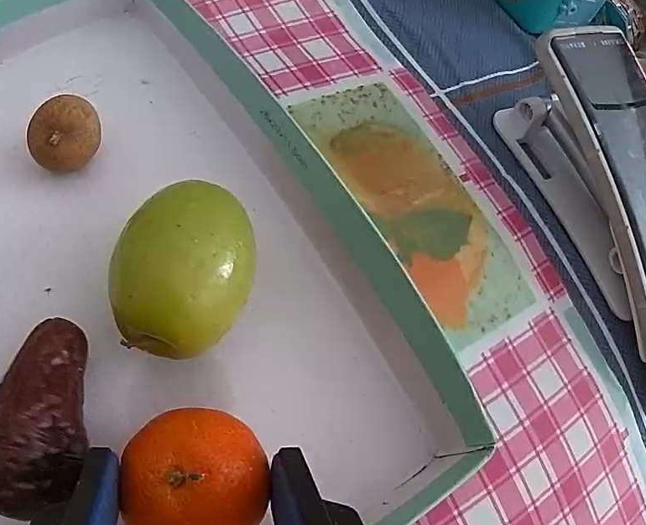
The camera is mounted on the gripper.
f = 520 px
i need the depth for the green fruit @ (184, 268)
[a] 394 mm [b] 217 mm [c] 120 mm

[c] 120 mm

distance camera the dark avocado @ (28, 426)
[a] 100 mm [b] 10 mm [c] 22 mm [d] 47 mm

[a] 100 mm

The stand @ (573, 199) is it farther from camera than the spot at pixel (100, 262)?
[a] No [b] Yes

[b] Yes

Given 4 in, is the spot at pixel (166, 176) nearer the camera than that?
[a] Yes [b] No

[b] No

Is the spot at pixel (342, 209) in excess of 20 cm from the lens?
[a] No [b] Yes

[a] No

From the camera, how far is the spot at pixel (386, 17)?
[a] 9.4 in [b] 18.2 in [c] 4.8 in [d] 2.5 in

[a] 9.4 in

